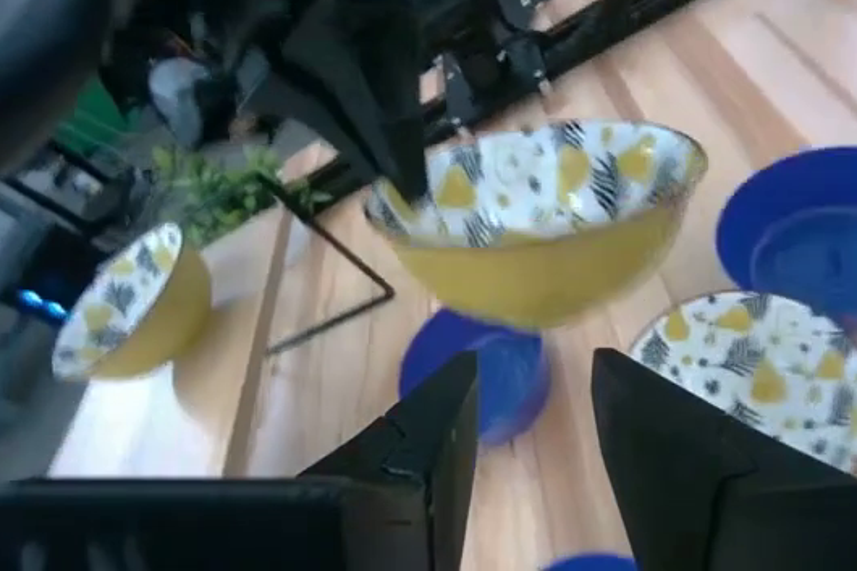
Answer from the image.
How far past the fingertips, in the pointing direction, is the patterned bowl at (505, 224)? Give it in centimeters. A rough figure will do. Use a full sentence.
=> In the pointing direction, the distance still to close between the jaws and the patterned bowl at (505, 224) is 15 cm.
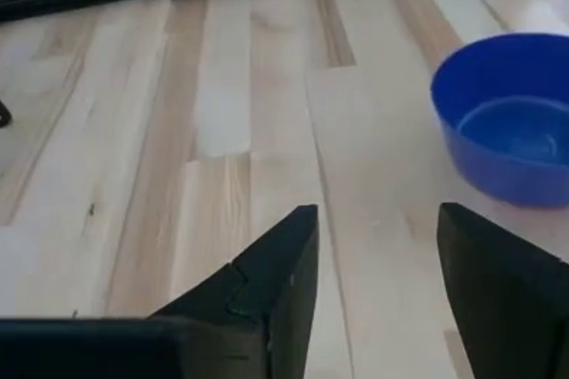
How far past the fingertips, in the pointing direction, is the blue bowl at (552, 108)? Give it in centimeters. A rough figure will do. Use a full sentence.
=> In the pointing direction, the distance still to close between the jaws and the blue bowl at (552, 108) is 19 cm.
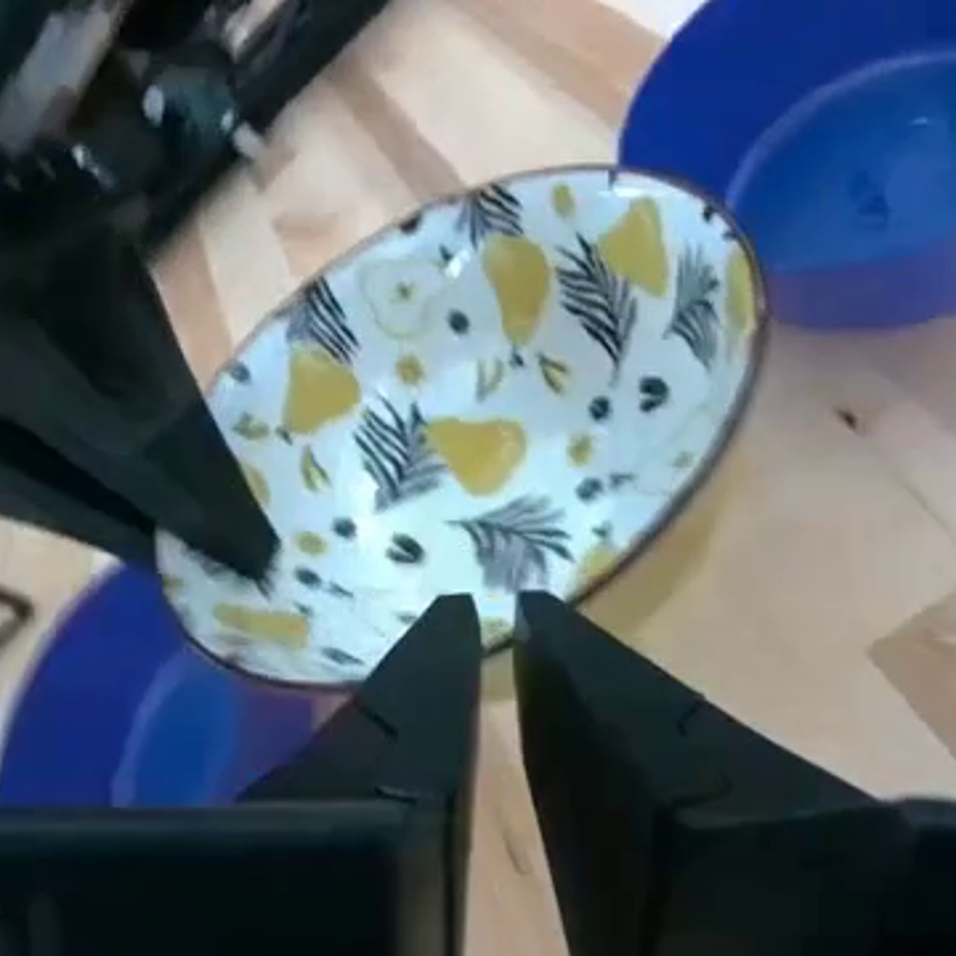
How far past the fingertips, in the pointing direction, is the blue bowl at (890, 123)? Give it in centimeters. A rough figure will do. Use a full sentence.
=> In the pointing direction, the distance still to close between the jaws and the blue bowl at (890, 123) is 16 cm.
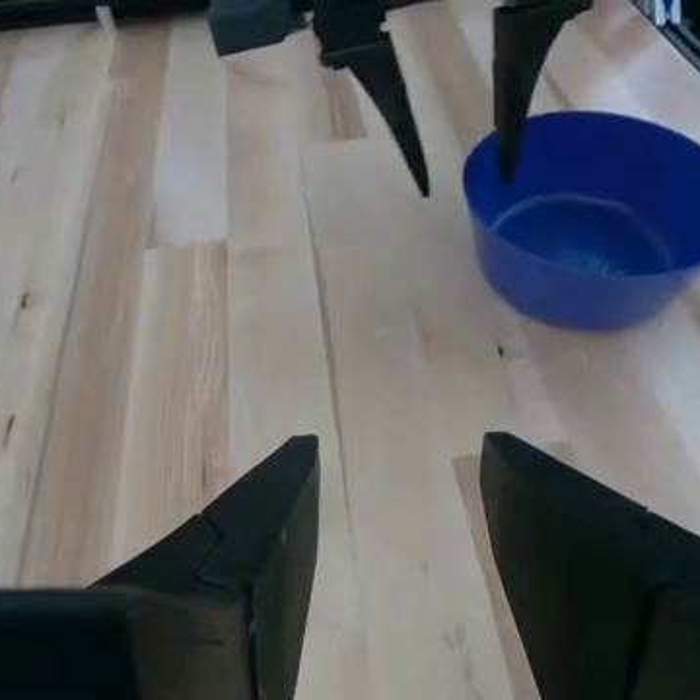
How far past the fingertips, in the pointing direction, is the blue bowl at (619, 212)? Give it in centimeters. A rough figure will do. Use a full sentence.
=> In the pointing direction, the distance still to close between the jaws and the blue bowl at (619, 212) is 24 cm.
